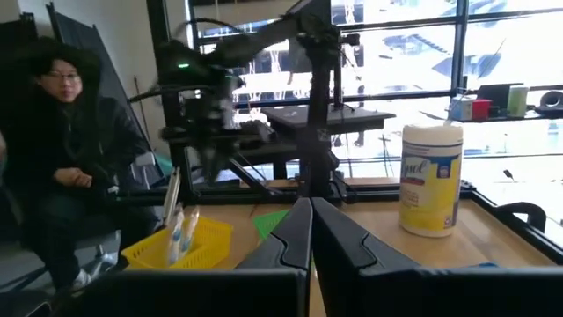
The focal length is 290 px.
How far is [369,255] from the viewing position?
2.47 inches

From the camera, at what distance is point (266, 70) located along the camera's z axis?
3.31 m

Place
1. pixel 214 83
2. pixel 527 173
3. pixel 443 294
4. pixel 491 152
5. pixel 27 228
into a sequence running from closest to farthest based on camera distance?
pixel 443 294 < pixel 214 83 < pixel 27 228 < pixel 527 173 < pixel 491 152

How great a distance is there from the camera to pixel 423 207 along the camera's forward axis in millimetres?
524

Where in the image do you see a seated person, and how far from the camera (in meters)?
(65, 144), 1.357 meters

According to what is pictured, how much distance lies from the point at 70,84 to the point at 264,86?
218.9cm

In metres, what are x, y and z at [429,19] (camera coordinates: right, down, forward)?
(1.566, -1.522, 3.109)

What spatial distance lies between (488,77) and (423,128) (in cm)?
343.9

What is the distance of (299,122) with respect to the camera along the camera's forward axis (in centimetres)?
106.6

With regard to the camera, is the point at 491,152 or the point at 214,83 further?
the point at 491,152

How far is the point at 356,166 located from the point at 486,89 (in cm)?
150.6

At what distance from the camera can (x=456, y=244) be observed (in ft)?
1.68

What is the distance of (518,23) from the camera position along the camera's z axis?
118.87 inches

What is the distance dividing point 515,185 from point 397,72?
5.382ft

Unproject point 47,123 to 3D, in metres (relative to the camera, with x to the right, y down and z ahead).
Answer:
(-1.143, -0.166, 1.347)

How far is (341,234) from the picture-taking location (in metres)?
0.07

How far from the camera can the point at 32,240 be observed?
1236 mm

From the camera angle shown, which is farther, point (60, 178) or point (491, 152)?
point (491, 152)
